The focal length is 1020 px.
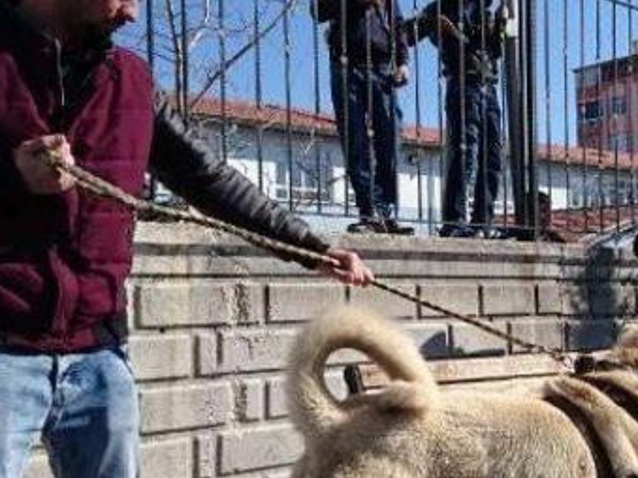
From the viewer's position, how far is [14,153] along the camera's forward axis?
7.46 feet

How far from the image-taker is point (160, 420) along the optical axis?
4794 millimetres

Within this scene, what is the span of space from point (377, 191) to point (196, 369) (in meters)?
1.94

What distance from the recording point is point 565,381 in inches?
143

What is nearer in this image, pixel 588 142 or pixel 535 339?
pixel 535 339

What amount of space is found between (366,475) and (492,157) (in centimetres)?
442

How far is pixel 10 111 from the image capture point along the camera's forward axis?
242cm

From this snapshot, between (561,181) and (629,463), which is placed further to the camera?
(561,181)

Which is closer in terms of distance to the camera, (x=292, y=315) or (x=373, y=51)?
(x=292, y=315)

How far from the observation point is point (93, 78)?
2.60m

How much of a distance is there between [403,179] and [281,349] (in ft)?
7.75

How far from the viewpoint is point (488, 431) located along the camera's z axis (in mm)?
3119

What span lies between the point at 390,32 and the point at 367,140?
75cm

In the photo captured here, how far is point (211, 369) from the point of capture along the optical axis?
16.4 feet

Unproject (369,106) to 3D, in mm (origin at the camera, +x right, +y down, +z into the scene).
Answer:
(311, -808, 6223)

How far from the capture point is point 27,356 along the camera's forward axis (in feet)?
7.94

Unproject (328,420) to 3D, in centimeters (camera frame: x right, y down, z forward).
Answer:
(3, 53, 298)

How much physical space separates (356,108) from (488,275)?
4.38 ft

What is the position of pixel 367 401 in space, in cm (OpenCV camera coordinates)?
(15, 49, 307)

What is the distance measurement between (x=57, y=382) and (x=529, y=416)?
1522 millimetres

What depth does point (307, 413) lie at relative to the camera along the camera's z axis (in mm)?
2980

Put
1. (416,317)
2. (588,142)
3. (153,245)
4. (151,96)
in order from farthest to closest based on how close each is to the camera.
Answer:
(588,142) > (416,317) > (153,245) > (151,96)

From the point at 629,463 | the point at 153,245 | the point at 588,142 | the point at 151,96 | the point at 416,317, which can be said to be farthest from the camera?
the point at 588,142
